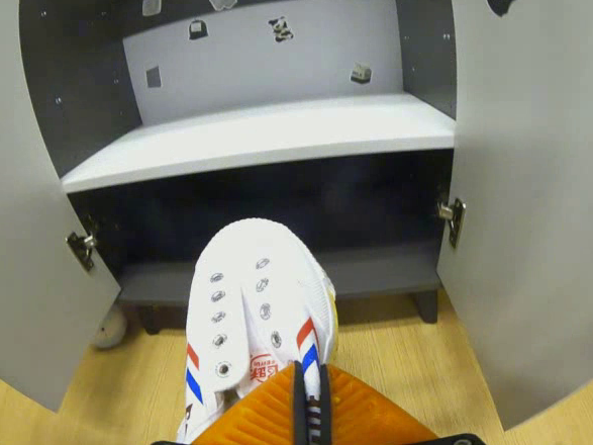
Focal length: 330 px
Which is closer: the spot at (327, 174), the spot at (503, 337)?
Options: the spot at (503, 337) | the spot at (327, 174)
the spot at (503, 337)
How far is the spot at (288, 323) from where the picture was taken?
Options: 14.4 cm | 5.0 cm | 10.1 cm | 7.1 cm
14.4 cm
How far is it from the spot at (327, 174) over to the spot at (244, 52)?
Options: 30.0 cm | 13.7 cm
30.0 cm
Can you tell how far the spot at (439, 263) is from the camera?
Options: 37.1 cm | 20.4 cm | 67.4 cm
37.1 cm
